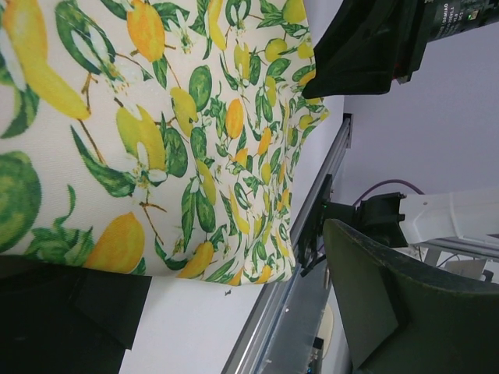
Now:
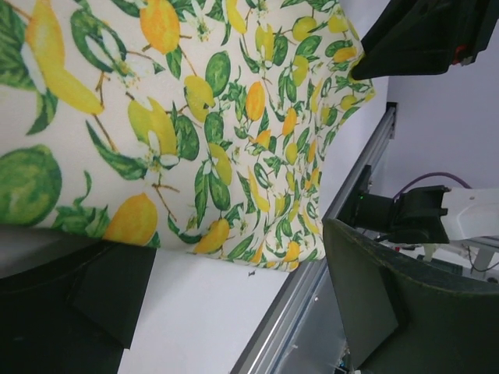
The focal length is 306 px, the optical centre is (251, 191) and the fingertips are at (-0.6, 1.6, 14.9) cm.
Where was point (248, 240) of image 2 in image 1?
[228, 264]
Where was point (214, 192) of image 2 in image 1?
[200, 212]
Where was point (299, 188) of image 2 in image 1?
[272, 209]
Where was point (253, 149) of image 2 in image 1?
[233, 168]
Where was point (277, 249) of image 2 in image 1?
[252, 274]
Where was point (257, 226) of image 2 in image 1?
[239, 249]
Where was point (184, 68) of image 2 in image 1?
[169, 78]
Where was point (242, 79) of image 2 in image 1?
[223, 96]
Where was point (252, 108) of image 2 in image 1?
[231, 126]
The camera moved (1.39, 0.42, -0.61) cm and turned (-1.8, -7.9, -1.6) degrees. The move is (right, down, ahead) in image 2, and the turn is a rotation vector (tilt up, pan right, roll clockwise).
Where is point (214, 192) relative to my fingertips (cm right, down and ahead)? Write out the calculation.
Same point in image 1: (200, 212)
Lens distortion: small
Without the rotation = (200, 212) rotated by (1.8, 7.9, 1.6) degrees = (242, 201)
Disparity in x = 242 - 214 = 28 px
Pixels from centre = 242 - 251 = -9 px
Depth = (focal length × move right - pixels from centre × move ahead) / disparity = (306 × 1.39 - (-9) × (-0.61)) / 28 = (425.34 - 5.49) / 28 = 419.85 / 28 = 15.0 cm
Right of the camera = (x - centre x) × depth / focal length = (214 - 251) × 15.0 / 306 = -1.8 cm
Down from the camera = (y - centre y) × depth / focal length = (192 - 191) × 15.0 / 306 = 0.0 cm
From the fingertips = (right, down, depth) - fingertips = (-1.8, 0.0, 15.0) - (-0.6, 1.6, 14.9) = (-1.2, -1.6, 0.1) cm
Would closing now pinch that exact spot? maybe
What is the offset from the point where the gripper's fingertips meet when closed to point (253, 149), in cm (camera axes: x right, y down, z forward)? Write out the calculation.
Same point in image 1: (233, 168)
Lens distortion: small
Without the rotation = (233, 168) rotated by (1.8, 7.9, 1.6) degrees = (276, 158)
Disparity in x = 276 - 253 = 23 px
Pixels from centre = 276 - 251 = 25 px
Depth = (focal length × move right - pixels from centre × move ahead) / disparity = (306 × 1.39 - 25 × (-0.61)) / 23 = (425.34 - (-15.25)) / 23 = 440.59 / 23 = 19.2 cm
Right of the camera = (x - centre x) × depth / focal length = (253 - 251) × 19.2 / 306 = 0.1 cm
Down from the camera = (y - centre y) × depth / focal length = (149 - 191) × 19.2 / 306 = -2.6 cm
From the fingertips = (right, down, depth) - fingertips = (0.1, -2.6, 19.2) - (-0.6, 1.6, 14.9) = (0.7, -4.2, 4.3) cm
Would closing now pinch that exact spot? no
